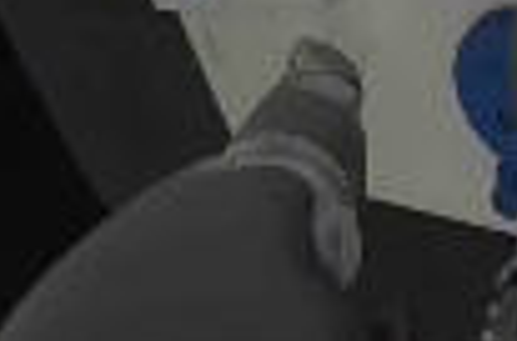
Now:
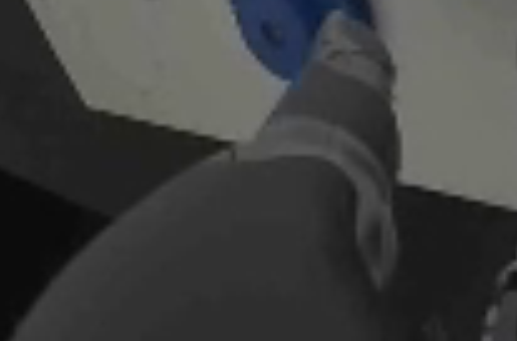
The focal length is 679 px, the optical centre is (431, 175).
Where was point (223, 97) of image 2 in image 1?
[434, 173]
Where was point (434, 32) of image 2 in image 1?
out of view
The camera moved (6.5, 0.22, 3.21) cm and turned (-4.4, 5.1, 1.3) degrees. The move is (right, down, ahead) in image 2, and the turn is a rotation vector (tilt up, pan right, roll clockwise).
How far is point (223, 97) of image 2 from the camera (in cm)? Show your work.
Match in image 1: (434, 173)
Lens distortion: too large to triangulate
Depth by eye ≈ 32.4 cm
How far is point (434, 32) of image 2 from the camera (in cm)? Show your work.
Match in image 1: out of view, so can't triangulate
Depth by eye ≈ 22.9 cm
